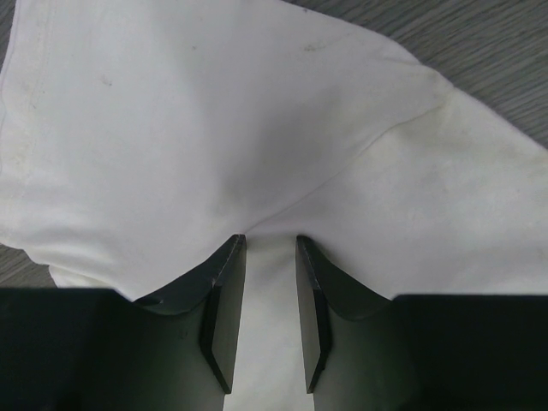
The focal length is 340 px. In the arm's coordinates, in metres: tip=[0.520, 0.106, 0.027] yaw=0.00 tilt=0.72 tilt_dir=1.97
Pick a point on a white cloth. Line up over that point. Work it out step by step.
White cloth: pixel (215, 128)
Spot straight below the gripper: (273, 241)
Gap right in the image ≈ -0.027 m
Gap up in the image ≈ 0.050 m
Image right, in the arm's axes = (cos(yaw), sin(yaw)) = (cos(0.00), sin(0.00)) = (1.000, 0.000)
Image up, in the arm's axes = (-sin(yaw), cos(yaw)) = (0.000, 1.000)
Move = gap right × image right + gap up × image up = -0.027 × (1.000, 0.000) + 0.050 × (0.000, 1.000) = (-0.027, 0.050) m
New position = tip + move = (0.520, 0.106) + (-0.027, 0.050) = (0.493, 0.156) m
Distance to move = √((-0.027)² + 0.050²) = 0.057 m
Lined up already (within 0.02 m)? 0.057 ≥ 0.02, so no
